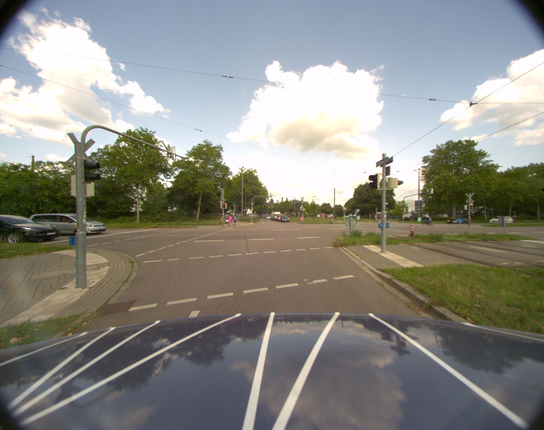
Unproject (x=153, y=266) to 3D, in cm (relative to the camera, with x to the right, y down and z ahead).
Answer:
(-408, 167, 652)

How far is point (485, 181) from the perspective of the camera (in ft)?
130

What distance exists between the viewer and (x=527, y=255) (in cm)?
750

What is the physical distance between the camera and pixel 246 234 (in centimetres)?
1553

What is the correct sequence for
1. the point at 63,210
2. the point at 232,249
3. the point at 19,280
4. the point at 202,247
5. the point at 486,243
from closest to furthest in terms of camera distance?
the point at 19,280 → the point at 232,249 → the point at 202,247 → the point at 486,243 → the point at 63,210

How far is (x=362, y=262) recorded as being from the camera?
624cm

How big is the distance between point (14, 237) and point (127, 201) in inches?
954

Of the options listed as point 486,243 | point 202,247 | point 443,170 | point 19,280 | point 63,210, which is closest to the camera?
point 19,280

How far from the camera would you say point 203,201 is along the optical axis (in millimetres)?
41256

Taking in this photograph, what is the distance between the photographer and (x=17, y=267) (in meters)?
6.39

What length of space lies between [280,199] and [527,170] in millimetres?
66112

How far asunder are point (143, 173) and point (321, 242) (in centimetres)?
2658

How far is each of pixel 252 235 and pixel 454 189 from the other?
47180mm

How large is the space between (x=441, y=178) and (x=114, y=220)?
62.4 metres

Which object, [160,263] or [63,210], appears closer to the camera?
[160,263]

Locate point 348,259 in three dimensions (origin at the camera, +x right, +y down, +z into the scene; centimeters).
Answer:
(270, 151, 681)

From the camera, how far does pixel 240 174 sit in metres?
47.0

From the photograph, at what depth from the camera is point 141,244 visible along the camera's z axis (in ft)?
35.9

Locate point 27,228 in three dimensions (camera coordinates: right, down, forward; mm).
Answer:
(-13467, 646, 10471)

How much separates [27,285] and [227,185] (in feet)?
104

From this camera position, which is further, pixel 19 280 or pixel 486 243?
pixel 486 243

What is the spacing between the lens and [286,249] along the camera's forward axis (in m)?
8.93

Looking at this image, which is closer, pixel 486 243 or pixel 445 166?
pixel 486 243
